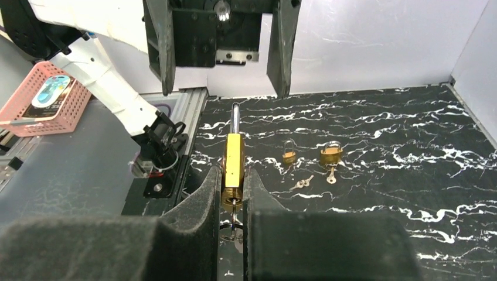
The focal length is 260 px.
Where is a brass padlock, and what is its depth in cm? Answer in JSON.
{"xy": [332, 152], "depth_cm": 55.7}
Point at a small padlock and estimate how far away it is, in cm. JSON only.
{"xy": [289, 152], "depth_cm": 59.7}
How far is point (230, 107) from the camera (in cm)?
76.7
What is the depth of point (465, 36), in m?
0.655
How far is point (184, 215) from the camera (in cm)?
7.8
